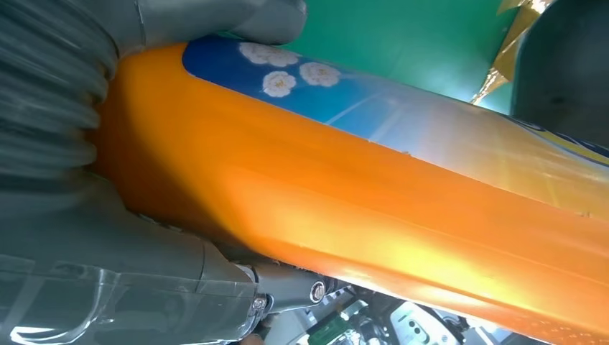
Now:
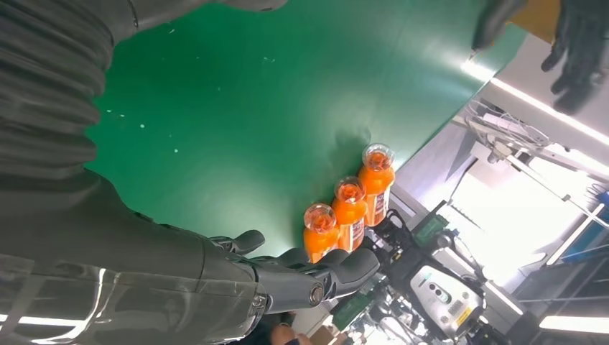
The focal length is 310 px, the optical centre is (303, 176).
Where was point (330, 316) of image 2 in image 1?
[306, 335]
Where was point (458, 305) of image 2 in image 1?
out of view
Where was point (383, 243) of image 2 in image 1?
hidden
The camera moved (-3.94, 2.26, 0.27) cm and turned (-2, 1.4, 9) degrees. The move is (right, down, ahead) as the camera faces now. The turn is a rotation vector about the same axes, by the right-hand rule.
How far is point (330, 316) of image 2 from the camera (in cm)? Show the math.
Match in image 1: (306, 335)
Lens distortion: small
Corrected for the turn = (306, 335) rotated by (2, -1.4, -9) degrees = (322, 320)
Parallax in x = 322 - 330 = -8 px, too small to triangulate
Estimated depth ≈ 153.2 cm
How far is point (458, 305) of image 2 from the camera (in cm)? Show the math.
Match in image 1: out of view, so can't triangulate
Estimated depth ≈ 121.0 cm
